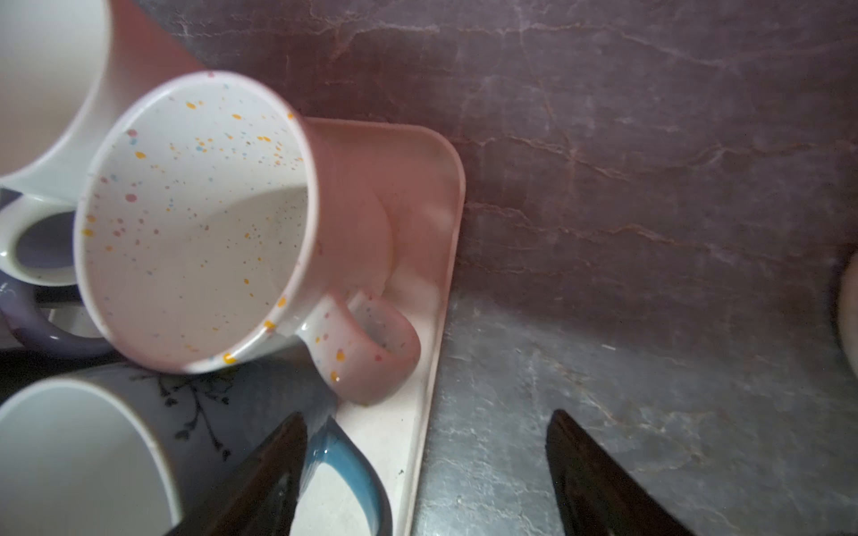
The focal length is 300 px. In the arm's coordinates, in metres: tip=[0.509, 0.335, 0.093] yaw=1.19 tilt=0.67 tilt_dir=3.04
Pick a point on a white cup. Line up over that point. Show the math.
White cup: at (87, 52)
Going straight down, the gripper lands at: (449, 382)
Error right in the image ≈ -0.107 m
Error up in the image ≈ 0.118 m
Image right, in the arm's axes = (cos(yaw), sin(yaw)) = (cos(1.19), sin(1.19)) = (0.372, 0.928)
Image up, in the arm's axes = (-sin(yaw), cos(yaw)) = (-0.928, 0.372)
Move = error right × image right + error up × image up = -0.107 × (0.372, 0.928) + 0.118 × (-0.928, 0.372) = (-0.149, -0.055) m
New position = tip + move = (0.509, 0.335) + (-0.149, -0.055) = (0.360, 0.280) m
Length of the move = √((-0.149)² + (-0.055)²) = 0.159 m
Lined up before the move (within 0.02 m)? 0.159 ≥ 0.02, so no
